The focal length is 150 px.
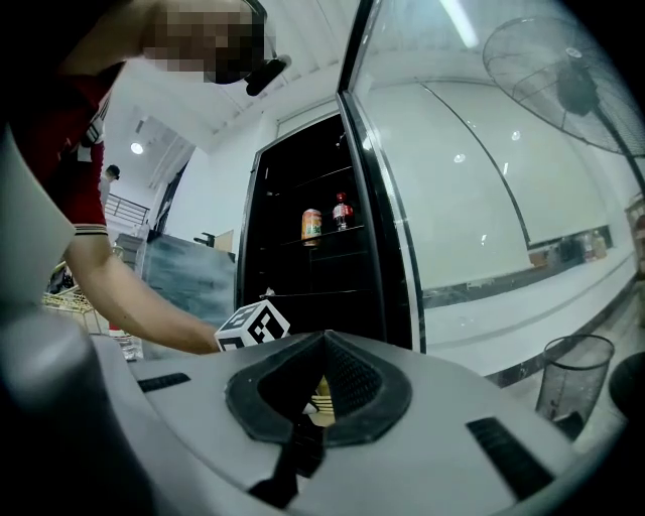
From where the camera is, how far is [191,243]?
650 millimetres

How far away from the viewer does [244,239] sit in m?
0.397

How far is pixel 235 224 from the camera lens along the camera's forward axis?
3.423 ft

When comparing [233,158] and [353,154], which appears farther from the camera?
[233,158]

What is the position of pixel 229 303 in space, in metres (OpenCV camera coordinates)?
(-0.552, 0.277, 0.802)

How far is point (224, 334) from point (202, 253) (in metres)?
0.774

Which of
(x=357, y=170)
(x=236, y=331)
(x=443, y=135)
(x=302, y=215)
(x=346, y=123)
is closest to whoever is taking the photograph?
(x=236, y=331)

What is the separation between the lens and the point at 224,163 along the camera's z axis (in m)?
1.458

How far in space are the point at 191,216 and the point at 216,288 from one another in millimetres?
1421

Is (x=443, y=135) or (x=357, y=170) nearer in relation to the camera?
(x=357, y=170)

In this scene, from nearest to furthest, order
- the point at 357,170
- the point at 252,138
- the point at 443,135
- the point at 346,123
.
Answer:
the point at 357,170 → the point at 346,123 → the point at 443,135 → the point at 252,138

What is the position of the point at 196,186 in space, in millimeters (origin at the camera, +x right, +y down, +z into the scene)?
(-1811, -1007, 1698)

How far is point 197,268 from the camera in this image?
2.177 ft

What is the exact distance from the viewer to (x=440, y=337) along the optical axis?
509mm

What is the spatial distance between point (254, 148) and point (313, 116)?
77.6 cm

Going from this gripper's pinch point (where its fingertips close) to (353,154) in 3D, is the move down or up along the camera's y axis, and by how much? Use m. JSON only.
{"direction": "up", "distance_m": 0.228}

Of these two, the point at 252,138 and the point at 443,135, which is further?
the point at 252,138

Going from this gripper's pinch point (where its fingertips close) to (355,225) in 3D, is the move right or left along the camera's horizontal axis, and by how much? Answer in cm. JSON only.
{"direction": "right", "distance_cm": 10.5}

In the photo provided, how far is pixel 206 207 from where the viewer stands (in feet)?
4.474

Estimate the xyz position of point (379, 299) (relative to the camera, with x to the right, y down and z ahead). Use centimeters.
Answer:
(7.2, 5.4, 18.2)

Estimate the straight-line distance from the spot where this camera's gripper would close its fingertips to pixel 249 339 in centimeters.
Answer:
9.5

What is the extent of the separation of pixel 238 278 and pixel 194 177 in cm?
272.6

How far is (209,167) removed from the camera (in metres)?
1.665

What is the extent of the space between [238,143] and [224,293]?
1.794m

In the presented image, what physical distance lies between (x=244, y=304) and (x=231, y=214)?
1036mm

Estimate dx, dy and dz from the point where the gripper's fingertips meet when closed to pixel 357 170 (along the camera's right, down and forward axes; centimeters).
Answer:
(6.2, -19.0, 11.3)

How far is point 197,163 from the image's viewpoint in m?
2.024
